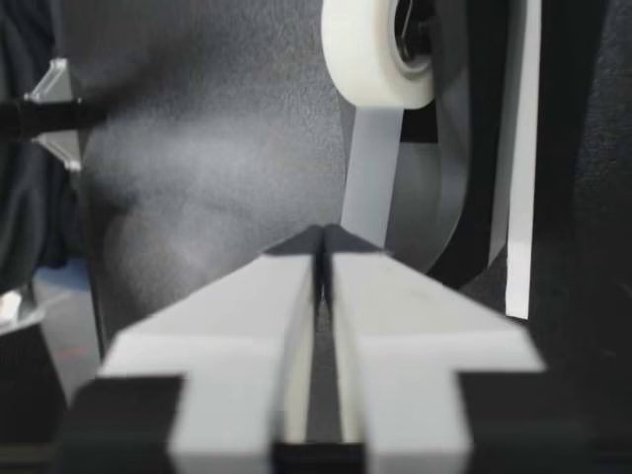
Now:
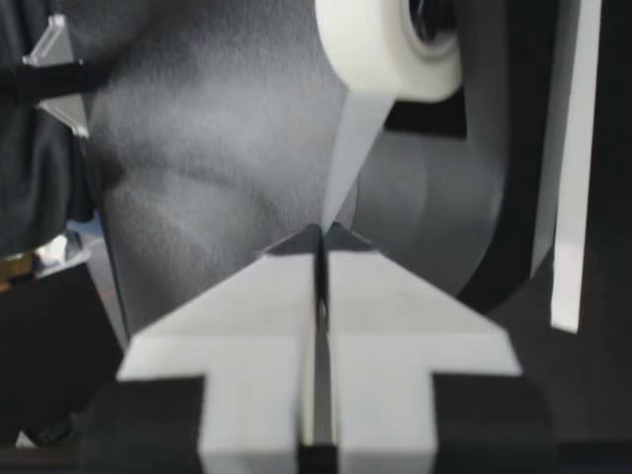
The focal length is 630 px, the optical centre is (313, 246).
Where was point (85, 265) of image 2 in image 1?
[38, 326]
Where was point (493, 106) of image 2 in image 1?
[459, 114]
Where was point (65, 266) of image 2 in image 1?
[17, 326]
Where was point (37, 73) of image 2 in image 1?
[38, 109]
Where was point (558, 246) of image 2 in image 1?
[510, 244]
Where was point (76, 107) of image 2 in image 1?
[71, 141]
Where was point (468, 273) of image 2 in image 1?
[440, 252]
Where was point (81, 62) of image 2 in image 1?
[79, 101]
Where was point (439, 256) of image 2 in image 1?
[415, 240]
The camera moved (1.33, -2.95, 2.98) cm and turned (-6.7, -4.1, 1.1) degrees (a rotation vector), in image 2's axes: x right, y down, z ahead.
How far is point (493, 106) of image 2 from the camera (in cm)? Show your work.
Same point in image 1: (459, 114)
Lens distortion: small
Without the rotation = (459, 114) rotated by (6.7, 4.1, -1.1) degrees = (510, 28)
Disparity in y = 28 - 106 = -78 px
Pixels from centre = 28 - 246 = -218 px
Depth = (focal length * move down - pixels from centre * move ahead) / disparity = (630 * (-2.95) - (-218) * 2.98) / (-78) = (-1858.5 - (-649.64)) / (-78) = -1208.86 / (-78) = 15.5 cm
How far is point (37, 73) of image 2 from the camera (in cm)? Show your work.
Same point in image 1: (38, 109)
Lens distortion: small
Without the rotation = (38, 109) rotated by (6.7, 4.1, -1.1) degrees = (79, 40)
Disparity in x = 79 - 37 = 42 px
Pixels from centre = 79 - 313 = -234 px
Depth = (focal length * move right - pixels from centre * move ahead) / disparity = (630 * 1.33 - (-234) * 2.98) / 42 = (837.9 - (-697.32)) / 42 = 1535.22 / 42 = 36.6 cm
